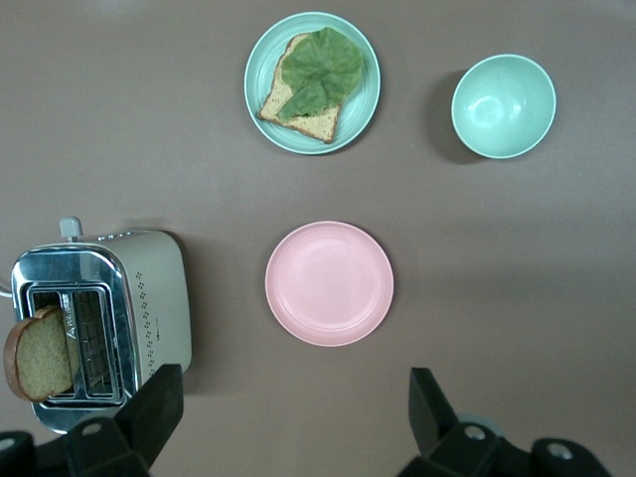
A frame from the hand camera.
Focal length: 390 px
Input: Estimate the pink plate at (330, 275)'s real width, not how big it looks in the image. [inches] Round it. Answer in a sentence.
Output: From the image, the width of the pink plate at (330, 275) is estimated at 8 in.
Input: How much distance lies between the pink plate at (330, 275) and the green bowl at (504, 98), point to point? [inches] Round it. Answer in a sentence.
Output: The straight-line distance between the pink plate at (330, 275) and the green bowl at (504, 98) is 14 in.
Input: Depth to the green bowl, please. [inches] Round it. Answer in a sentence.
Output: Measured from the camera, the green bowl is 22 in away.
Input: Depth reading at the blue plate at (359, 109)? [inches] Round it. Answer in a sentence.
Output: The z-distance from the camera to the blue plate at (359, 109) is 22 in.
